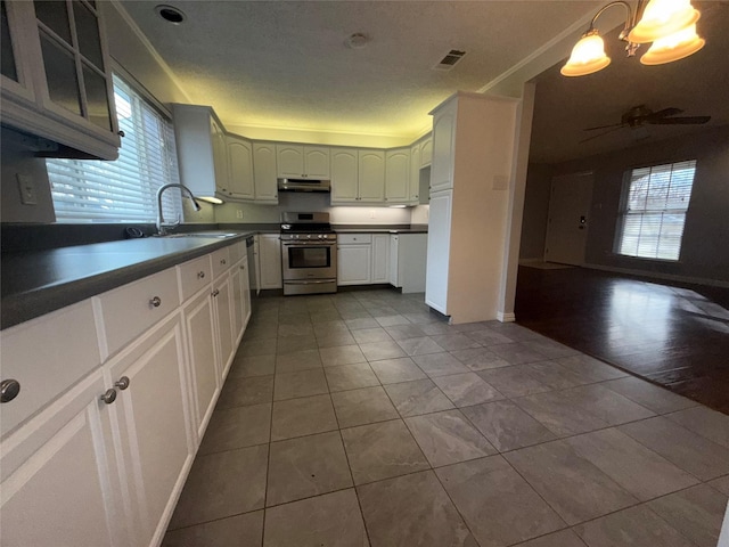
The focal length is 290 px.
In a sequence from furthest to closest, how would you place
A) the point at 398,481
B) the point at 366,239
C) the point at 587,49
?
the point at 366,239
the point at 587,49
the point at 398,481

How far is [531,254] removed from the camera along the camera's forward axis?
24.7 feet

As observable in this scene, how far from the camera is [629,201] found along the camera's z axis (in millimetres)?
5715

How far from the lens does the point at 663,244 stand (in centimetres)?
521

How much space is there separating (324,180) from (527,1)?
2.95 m

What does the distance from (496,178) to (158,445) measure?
303cm

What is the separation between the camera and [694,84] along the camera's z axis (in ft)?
10.4

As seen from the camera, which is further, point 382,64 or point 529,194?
point 529,194

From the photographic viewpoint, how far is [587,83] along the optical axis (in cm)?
309

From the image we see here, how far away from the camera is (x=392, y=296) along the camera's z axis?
159 inches

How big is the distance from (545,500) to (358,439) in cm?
77

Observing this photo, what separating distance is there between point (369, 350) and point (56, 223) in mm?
1937

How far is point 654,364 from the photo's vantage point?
211 cm

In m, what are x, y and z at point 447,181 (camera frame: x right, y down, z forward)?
(0.78, -0.87, 2.79)

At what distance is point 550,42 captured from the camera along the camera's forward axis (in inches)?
92.9

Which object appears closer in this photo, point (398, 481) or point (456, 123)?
point (398, 481)

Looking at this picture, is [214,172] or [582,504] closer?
[582,504]

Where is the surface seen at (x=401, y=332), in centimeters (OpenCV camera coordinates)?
(35, 55, 275)

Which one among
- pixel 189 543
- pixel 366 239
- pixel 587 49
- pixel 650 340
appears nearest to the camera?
pixel 189 543

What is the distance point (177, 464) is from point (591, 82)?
4512 millimetres

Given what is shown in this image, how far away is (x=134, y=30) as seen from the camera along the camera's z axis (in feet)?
7.18

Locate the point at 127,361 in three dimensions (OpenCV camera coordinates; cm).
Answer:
(-60, 22, 74)

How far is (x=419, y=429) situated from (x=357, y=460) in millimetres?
367
